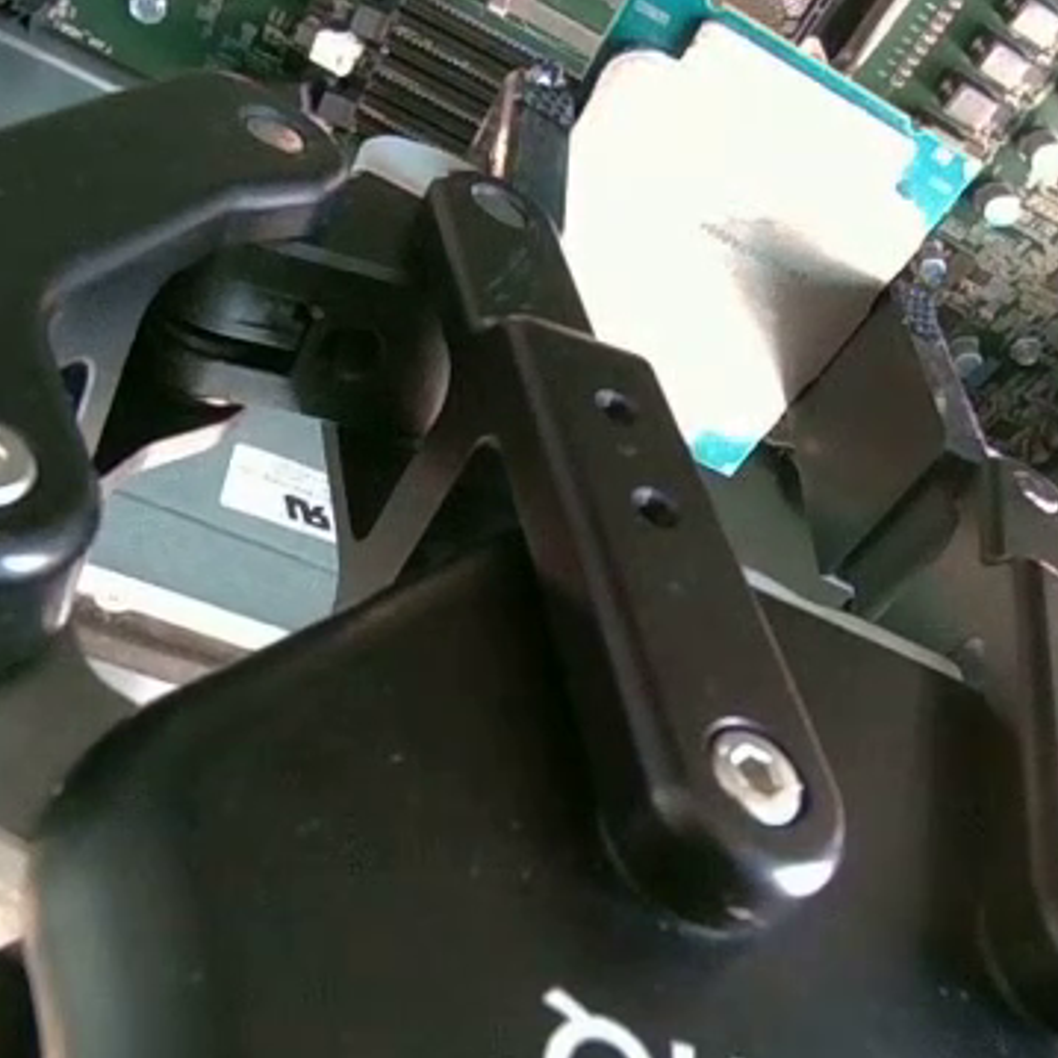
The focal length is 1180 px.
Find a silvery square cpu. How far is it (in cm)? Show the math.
Position in the image: (747, 190)
Opposite edges: (584, 104), (854, 324)
Apparent size = √((854 - 584)² + (324 - 104)²) = 348 px
True size ≈ 4.1 cm
Distance from the camera = focal length · true size / apparent size = 1180 · 4.1 / 348 = 13.9 cm
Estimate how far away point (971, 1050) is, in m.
0.06
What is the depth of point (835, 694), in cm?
8.0
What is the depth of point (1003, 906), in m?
0.07
